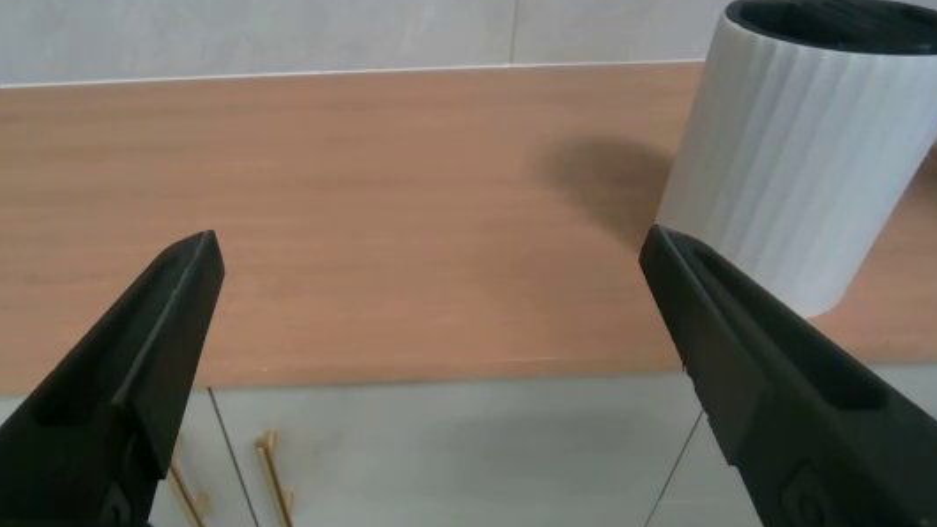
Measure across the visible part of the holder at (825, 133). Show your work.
Actual span ≈ 15.0 cm
Edge pixels: (706, 62), (908, 183)
Span in the image = √((908 - 706)² + (183 - 62)²) = 235 px
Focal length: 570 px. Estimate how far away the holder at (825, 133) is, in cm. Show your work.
Distance = focal length × actual span / span in the image = 570 × 15.0 / 235 = 36.4 cm
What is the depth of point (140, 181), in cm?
62.2
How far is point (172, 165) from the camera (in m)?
0.650
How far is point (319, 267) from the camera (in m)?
0.494
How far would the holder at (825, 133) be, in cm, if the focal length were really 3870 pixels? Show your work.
Distance = focal length × actual span / span in the image = 3870 × 15.0 / 235 = 247.0 cm
